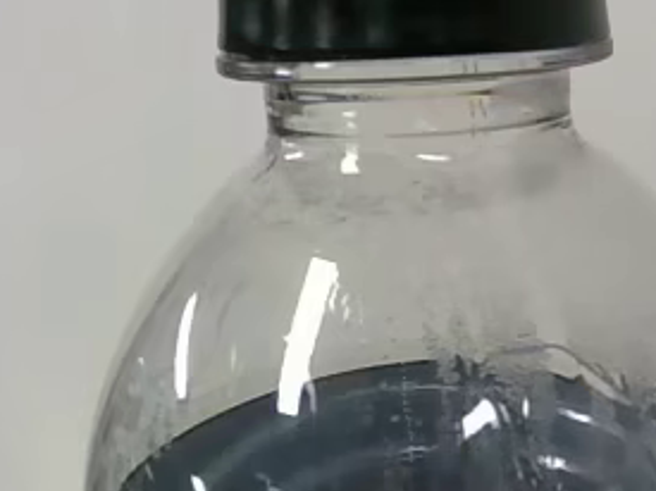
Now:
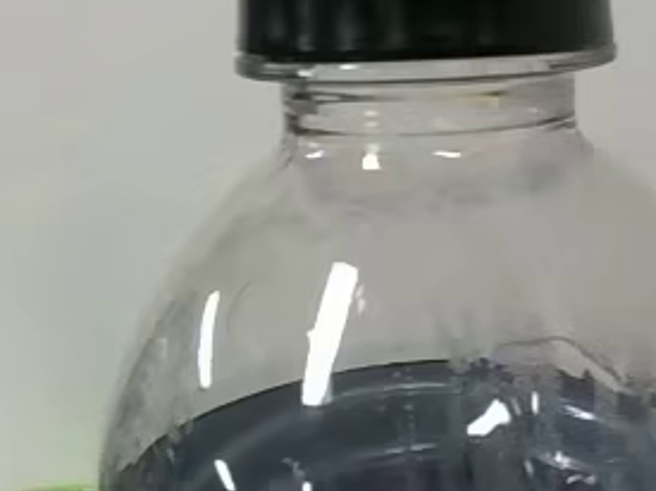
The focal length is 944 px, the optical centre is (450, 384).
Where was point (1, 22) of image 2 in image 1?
[170, 123]
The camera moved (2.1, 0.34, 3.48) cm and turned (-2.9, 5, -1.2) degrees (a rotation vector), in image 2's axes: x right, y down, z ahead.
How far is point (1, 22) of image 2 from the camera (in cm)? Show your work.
In image 1: (170, 123)
Lens distortion: too large to triangulate
Estimated depth ≈ 40.1 cm
